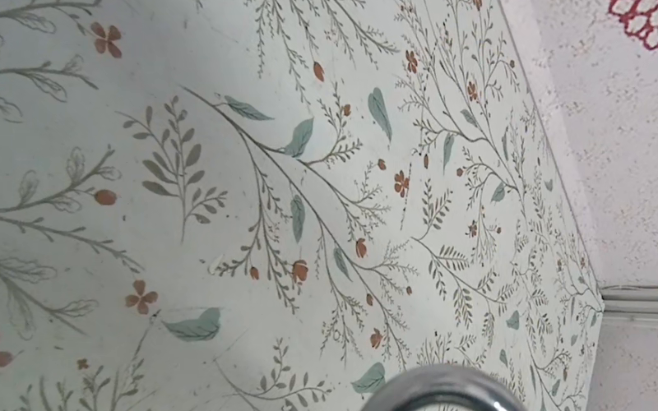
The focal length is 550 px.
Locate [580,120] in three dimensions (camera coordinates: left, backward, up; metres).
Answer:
(-0.294, -0.623, 0.094)

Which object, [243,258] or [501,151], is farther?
[501,151]

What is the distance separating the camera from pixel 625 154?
62.3 cm

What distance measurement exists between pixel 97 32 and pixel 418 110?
0.719ft

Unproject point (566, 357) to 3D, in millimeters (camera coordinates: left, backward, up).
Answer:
(-288, -618, -174)

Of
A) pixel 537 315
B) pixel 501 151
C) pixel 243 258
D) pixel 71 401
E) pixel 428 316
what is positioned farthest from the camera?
pixel 537 315

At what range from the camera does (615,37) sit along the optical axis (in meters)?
0.538

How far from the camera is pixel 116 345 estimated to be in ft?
0.762

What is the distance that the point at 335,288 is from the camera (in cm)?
32.5

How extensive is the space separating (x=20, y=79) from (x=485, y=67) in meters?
0.368

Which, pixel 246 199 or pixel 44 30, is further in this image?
pixel 246 199

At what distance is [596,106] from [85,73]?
53.8 cm

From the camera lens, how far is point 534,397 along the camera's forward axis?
0.536 metres

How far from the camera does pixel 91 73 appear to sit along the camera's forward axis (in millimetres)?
238

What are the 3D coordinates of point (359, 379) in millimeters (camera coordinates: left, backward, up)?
(-19, -334, -101)

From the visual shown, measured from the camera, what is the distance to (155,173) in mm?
252

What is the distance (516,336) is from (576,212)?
0.891 feet

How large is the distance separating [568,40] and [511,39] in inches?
3.23

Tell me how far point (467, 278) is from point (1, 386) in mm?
326

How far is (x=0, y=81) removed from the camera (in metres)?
0.215

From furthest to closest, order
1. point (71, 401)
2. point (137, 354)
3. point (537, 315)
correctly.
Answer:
point (537, 315) > point (137, 354) > point (71, 401)

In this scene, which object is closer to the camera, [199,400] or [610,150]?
[199,400]

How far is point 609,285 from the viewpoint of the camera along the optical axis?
78.8cm
